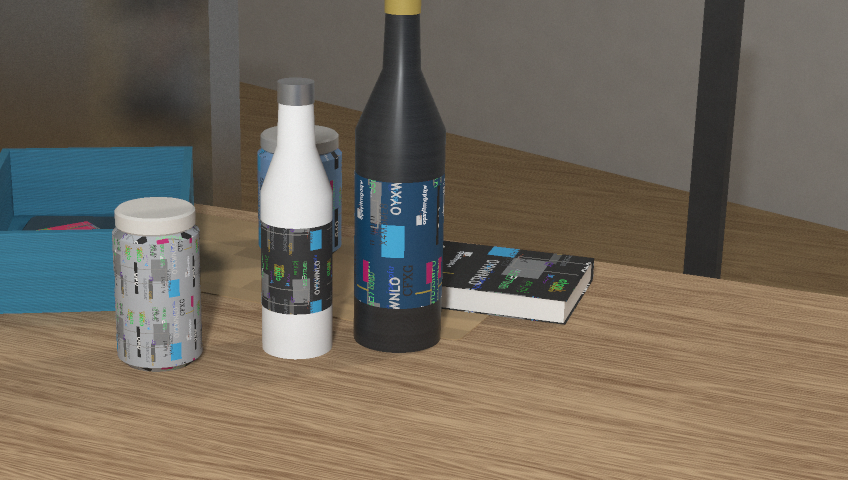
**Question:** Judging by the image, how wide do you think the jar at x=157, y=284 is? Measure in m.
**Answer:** approx. 0.07 metres

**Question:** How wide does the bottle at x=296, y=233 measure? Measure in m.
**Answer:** approx. 0.06 metres

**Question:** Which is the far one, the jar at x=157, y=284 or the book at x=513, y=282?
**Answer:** the book

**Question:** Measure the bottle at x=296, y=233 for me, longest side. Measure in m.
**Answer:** approx. 0.24 metres

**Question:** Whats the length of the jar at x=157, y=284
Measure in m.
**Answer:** approx. 0.14 metres

